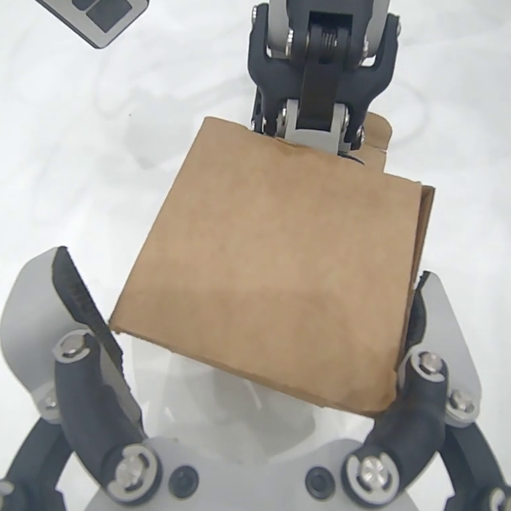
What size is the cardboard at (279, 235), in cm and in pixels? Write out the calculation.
True size: about 8.1 cm
Edges: (168, 195), (413, 284)
Apparent size = sqrt((413 - 168)^2 + (284 - 195)^2) = 261 px
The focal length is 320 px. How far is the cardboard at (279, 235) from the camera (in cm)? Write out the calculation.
Distance = focal length * true size / apparent size = 320 * 8.1 / 261 = 9.9 cm
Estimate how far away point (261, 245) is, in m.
0.095
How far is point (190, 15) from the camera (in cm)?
25.0
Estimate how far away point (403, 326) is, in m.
0.093
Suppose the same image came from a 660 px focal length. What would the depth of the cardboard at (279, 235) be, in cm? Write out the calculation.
Distance = focal length * true size / apparent size = 660 * 8.1 / 261 = 20.5 cm
